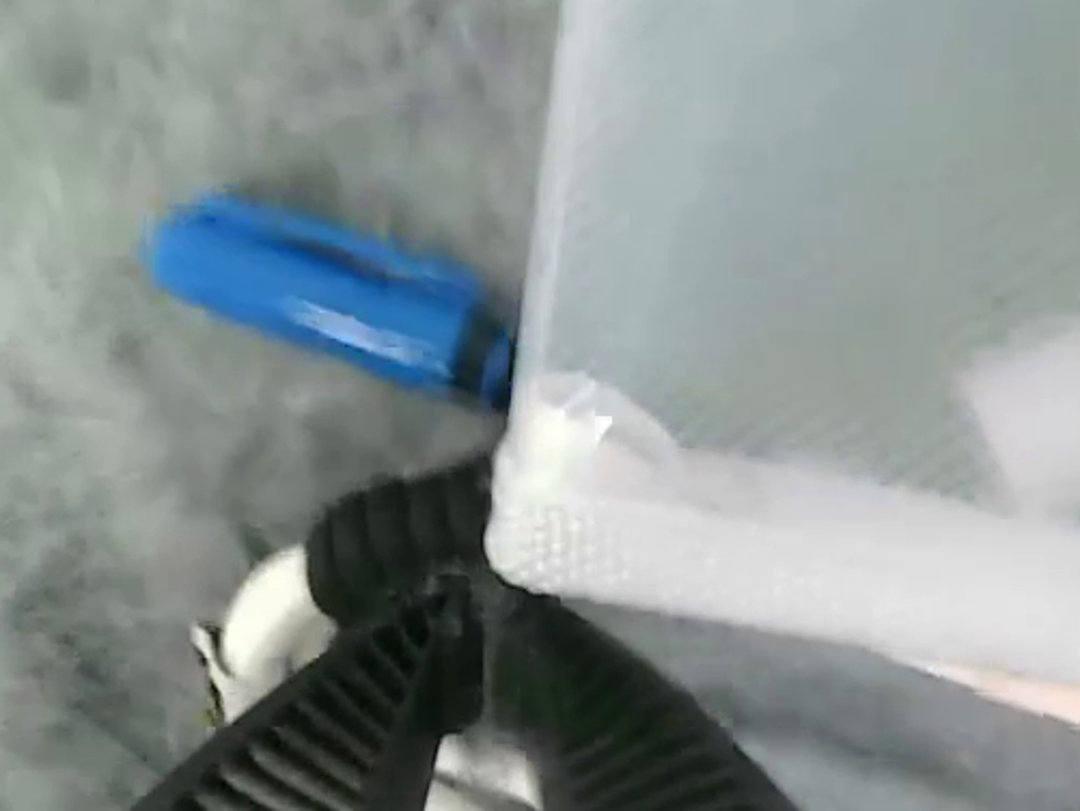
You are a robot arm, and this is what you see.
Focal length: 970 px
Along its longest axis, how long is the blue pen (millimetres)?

48

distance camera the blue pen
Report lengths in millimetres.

122

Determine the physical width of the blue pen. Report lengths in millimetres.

16

